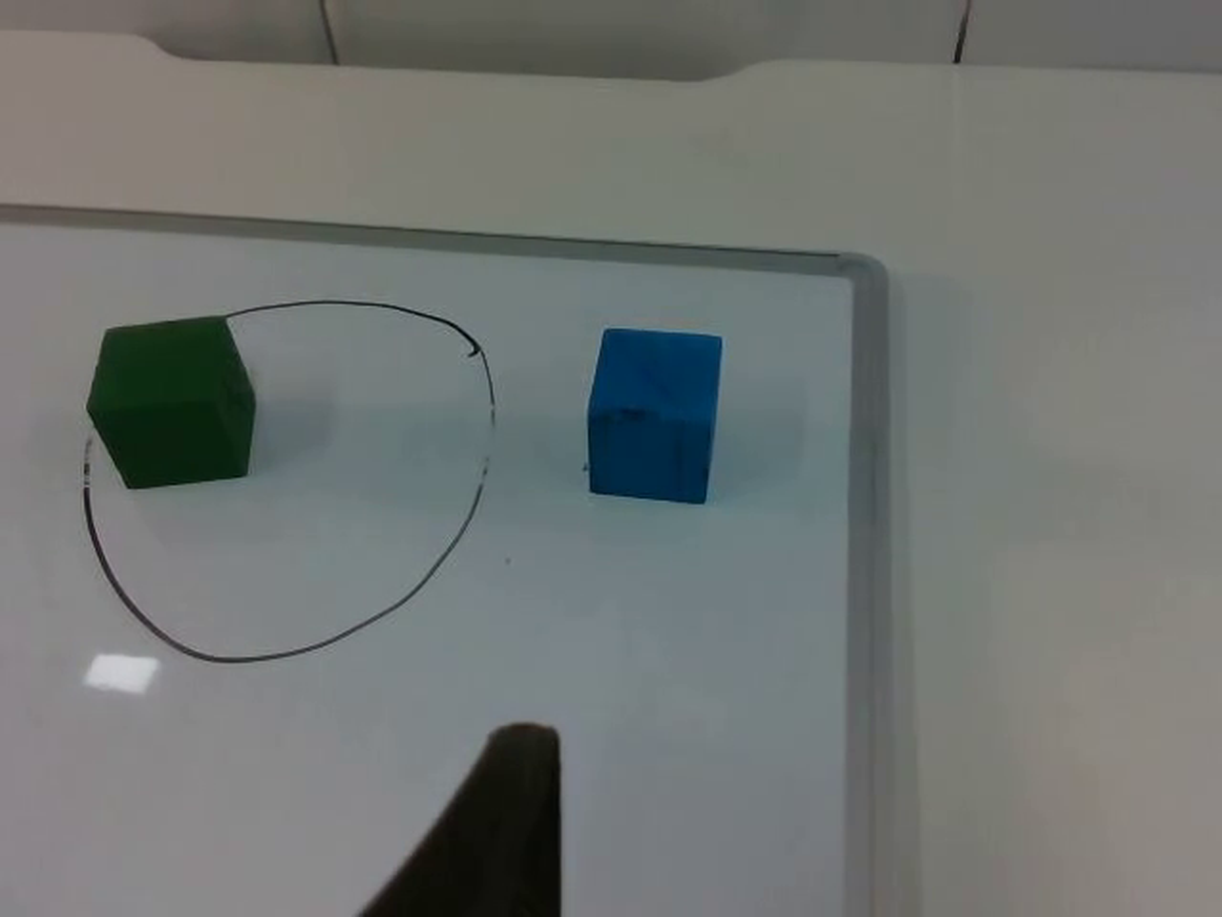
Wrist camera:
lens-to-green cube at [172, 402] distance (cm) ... 45.7
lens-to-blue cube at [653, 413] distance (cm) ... 44.2
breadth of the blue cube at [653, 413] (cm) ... 4.9
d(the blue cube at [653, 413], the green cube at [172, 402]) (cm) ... 18.8
